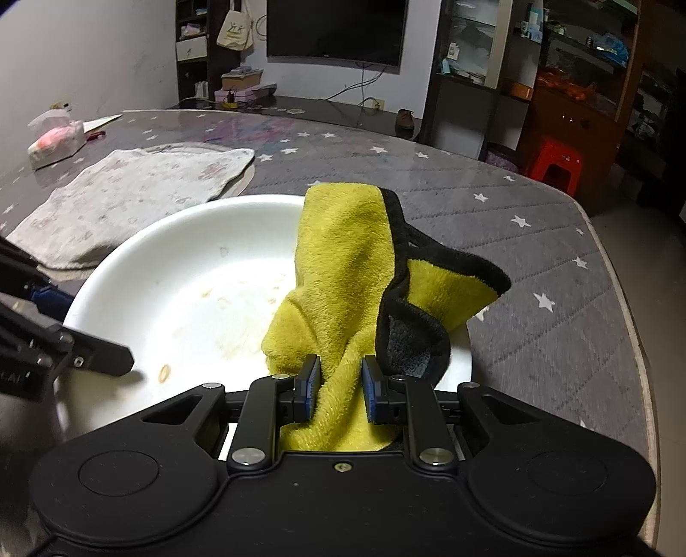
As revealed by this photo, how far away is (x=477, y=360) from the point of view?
19.3 centimetres

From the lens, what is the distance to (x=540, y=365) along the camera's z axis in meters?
0.191

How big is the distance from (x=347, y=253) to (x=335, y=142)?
36.2 cm

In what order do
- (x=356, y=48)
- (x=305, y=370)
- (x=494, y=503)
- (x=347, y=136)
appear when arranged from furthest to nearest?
(x=356, y=48), (x=347, y=136), (x=305, y=370), (x=494, y=503)

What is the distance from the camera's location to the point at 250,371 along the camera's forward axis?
171mm

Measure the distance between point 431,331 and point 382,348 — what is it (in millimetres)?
23

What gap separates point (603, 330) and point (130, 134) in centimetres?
80.4

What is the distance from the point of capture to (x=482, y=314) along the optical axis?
0.223 meters

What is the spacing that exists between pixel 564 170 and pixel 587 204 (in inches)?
23.53

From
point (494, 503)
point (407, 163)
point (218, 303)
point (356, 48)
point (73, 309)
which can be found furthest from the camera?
point (356, 48)

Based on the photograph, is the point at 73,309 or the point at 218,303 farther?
the point at 218,303

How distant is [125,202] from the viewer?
1.011 ft

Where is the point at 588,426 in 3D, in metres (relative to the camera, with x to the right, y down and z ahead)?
(0.168, 0.097, 0.153)

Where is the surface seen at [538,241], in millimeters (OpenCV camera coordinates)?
(221, -48, 309)

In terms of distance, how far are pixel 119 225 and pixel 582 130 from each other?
2.457 metres

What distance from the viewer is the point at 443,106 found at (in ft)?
5.919

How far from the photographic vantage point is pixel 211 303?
20.4 cm

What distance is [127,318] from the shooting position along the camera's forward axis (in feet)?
0.556

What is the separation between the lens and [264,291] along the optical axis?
0.709ft

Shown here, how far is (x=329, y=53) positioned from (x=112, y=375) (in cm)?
244.9

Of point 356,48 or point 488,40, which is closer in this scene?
point 488,40

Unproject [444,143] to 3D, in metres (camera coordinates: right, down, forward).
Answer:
(0.704, -0.962, 1.981)

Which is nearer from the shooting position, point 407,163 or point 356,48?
point 407,163
